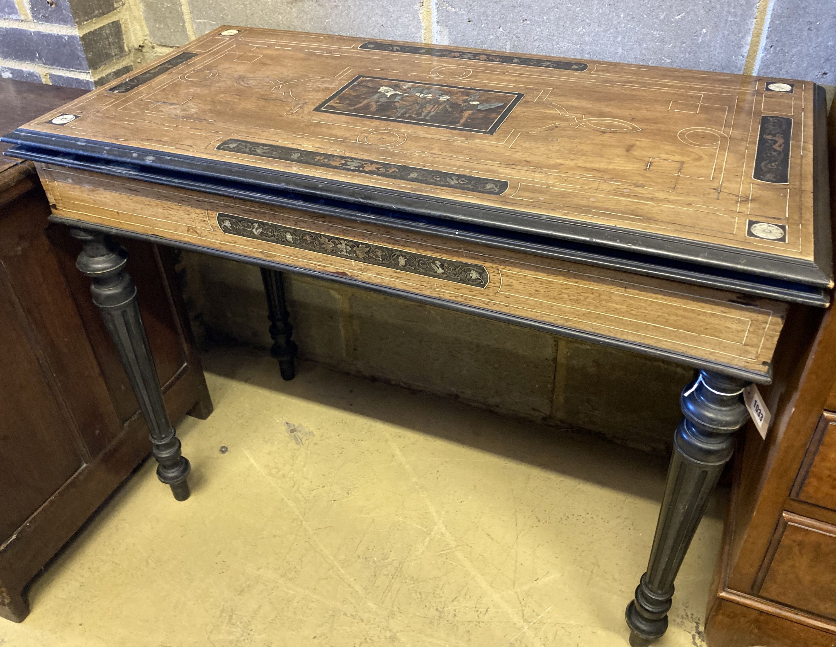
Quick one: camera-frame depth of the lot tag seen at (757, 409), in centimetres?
98.9 centimetres

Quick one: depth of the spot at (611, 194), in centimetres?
97.2 centimetres

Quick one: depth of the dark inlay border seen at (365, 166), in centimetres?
102.7 centimetres

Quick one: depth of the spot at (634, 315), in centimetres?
95.4 centimetres

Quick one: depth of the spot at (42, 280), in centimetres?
124.2 centimetres

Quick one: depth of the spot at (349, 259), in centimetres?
104.7 centimetres

